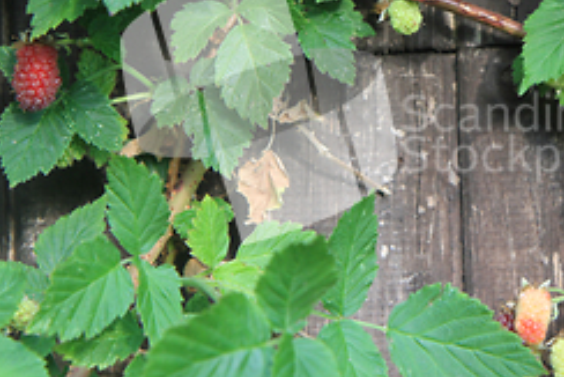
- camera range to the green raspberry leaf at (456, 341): 0.294 m
